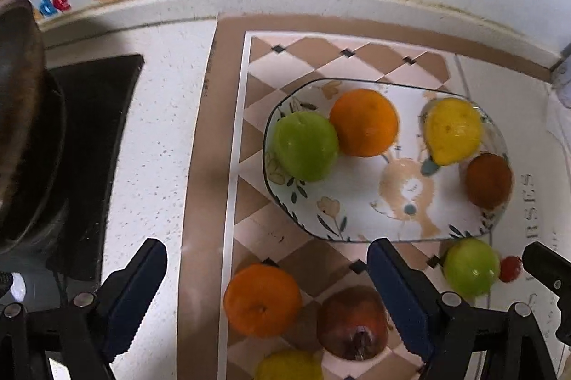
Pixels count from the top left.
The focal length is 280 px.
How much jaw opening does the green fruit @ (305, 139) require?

53 millimetres

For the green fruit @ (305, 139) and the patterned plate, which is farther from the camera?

The patterned plate

